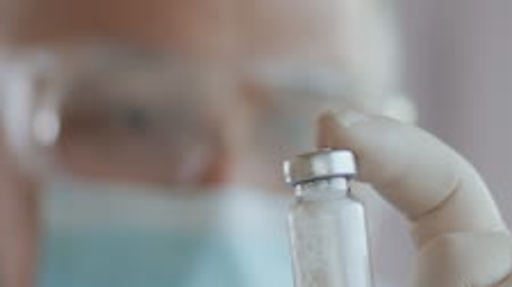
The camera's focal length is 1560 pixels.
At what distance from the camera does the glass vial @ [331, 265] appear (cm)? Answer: It's about 39.9 cm away.
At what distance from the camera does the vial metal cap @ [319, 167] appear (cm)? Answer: It's about 38.9 cm away.
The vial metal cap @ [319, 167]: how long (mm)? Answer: I make the vial metal cap @ [319, 167] about 17 mm.
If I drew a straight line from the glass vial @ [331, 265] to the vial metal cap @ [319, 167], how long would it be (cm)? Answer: approx 2.6 cm
